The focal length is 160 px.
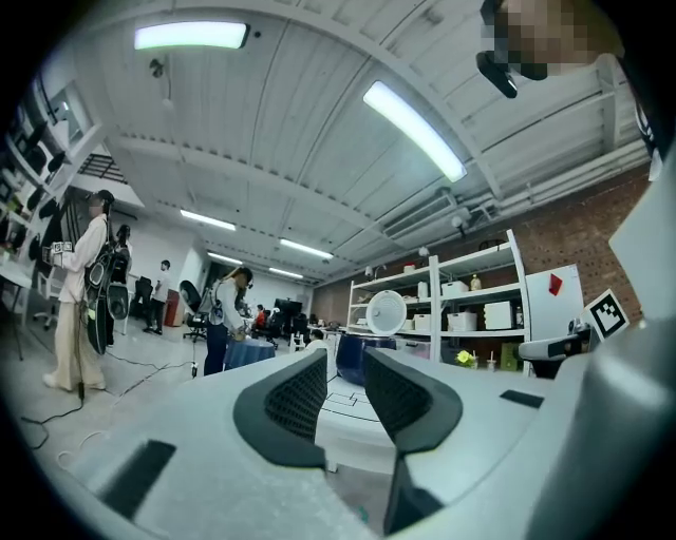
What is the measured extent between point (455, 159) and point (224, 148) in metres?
2.698

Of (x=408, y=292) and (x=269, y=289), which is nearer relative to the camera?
(x=408, y=292)

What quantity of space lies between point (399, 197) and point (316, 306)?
512.2 cm

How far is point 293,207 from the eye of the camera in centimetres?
268.4

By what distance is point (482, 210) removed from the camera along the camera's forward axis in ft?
5.824

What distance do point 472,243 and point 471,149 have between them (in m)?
1.414

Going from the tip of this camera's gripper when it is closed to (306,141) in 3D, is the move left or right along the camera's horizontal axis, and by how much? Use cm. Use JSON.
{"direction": "left", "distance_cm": 44.6}

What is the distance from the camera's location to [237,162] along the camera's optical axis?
1.720 meters

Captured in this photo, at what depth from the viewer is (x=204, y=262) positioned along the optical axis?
450.8 cm

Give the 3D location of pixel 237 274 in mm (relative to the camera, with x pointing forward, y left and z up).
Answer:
(1705, 1291, -58)

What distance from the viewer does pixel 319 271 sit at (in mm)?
5765

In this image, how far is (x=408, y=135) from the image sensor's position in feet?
3.397

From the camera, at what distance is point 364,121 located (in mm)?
1258

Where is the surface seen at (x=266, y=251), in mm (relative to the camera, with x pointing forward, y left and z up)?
(4717, 2459, 580)

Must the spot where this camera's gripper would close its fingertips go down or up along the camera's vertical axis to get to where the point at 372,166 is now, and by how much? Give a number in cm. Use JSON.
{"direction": "up", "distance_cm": 135.1}

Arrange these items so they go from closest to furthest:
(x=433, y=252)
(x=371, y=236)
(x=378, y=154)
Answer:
(x=378, y=154) → (x=433, y=252) → (x=371, y=236)

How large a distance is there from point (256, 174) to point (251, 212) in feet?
3.959

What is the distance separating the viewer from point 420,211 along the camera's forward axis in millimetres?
2113

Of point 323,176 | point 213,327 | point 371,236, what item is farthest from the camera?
point 371,236

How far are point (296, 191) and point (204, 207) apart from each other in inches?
94.20

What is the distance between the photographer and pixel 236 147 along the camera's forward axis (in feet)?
4.976

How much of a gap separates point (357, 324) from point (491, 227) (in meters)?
3.013

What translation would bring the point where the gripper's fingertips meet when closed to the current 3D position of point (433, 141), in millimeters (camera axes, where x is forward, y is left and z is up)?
(921, -739, 1139)

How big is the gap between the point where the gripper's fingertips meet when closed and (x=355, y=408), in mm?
467

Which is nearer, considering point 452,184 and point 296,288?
point 452,184

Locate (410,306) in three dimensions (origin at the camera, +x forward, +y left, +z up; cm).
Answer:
(242.4, -104.6, -58.6)
